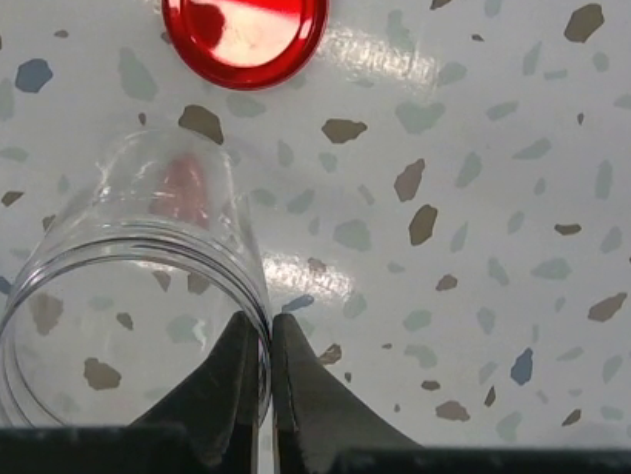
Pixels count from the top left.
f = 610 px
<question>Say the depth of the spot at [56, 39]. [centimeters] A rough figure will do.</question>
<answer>It's 24cm away.</answer>
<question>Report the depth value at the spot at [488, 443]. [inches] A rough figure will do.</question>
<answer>Around 13in.</answer>
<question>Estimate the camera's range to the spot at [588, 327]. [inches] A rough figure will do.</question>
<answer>13in.</answer>
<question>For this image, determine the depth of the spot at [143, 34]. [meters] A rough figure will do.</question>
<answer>About 0.24m.</answer>
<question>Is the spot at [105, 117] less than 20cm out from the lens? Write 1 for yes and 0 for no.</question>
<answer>0</answer>
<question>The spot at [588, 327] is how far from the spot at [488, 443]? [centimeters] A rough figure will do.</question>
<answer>roughly 8cm</answer>
